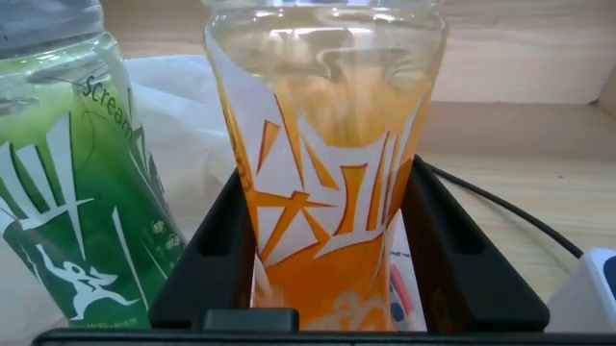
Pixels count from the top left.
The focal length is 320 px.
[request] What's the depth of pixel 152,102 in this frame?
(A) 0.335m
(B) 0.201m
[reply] (B) 0.201m
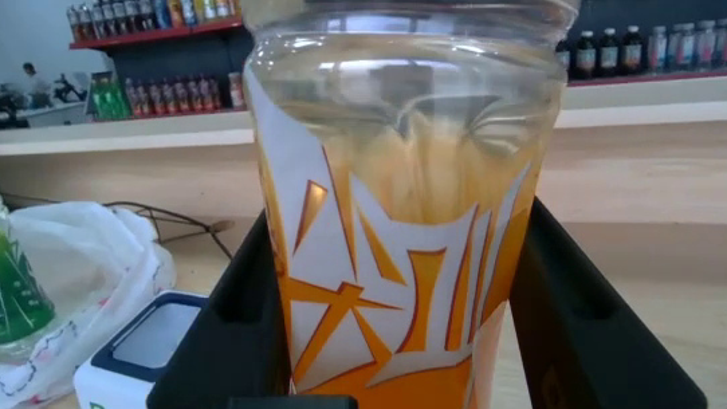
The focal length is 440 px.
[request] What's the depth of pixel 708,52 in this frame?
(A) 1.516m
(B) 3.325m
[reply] (A) 1.516m
